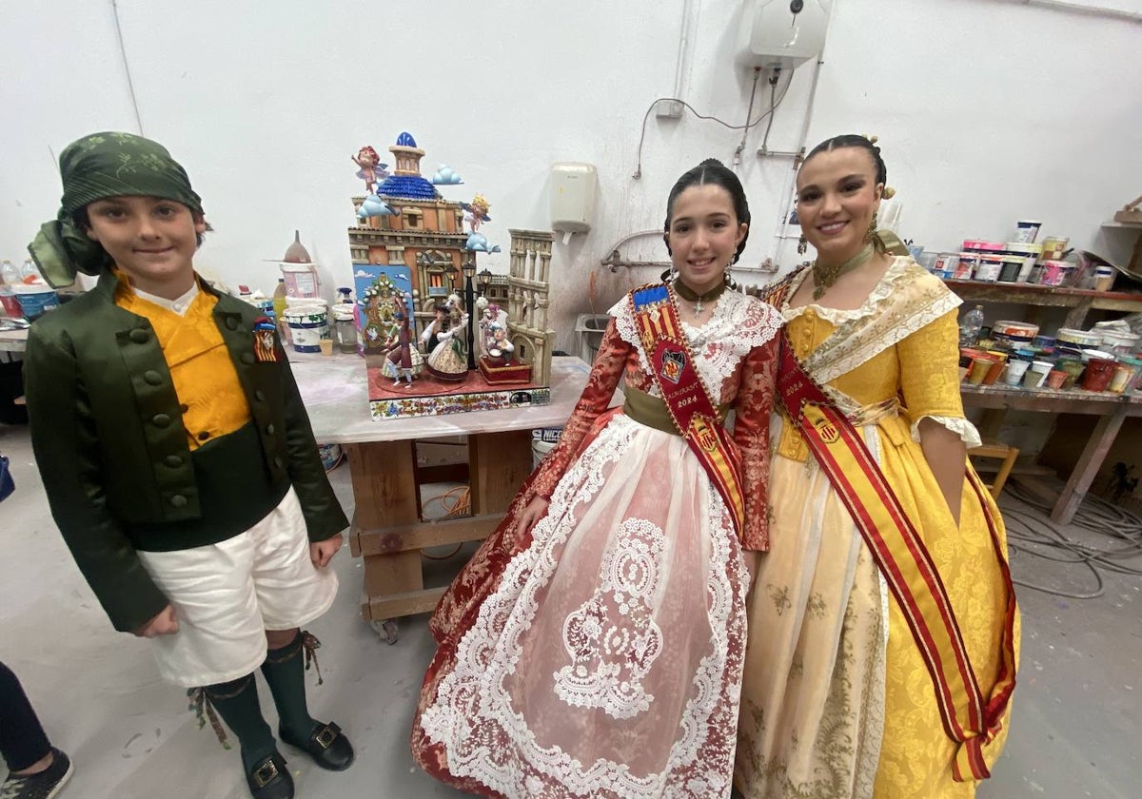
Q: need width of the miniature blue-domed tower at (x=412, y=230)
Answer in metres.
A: 0.327 metres.
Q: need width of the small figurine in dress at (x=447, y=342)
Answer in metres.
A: 0.125 metres.
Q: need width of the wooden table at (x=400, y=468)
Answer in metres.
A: 0.817 metres.
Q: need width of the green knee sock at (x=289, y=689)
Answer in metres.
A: 0.081 metres.
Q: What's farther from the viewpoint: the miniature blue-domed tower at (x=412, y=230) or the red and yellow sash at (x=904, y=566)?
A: The miniature blue-domed tower.
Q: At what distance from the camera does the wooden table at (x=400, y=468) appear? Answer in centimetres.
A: 156.7 centimetres.
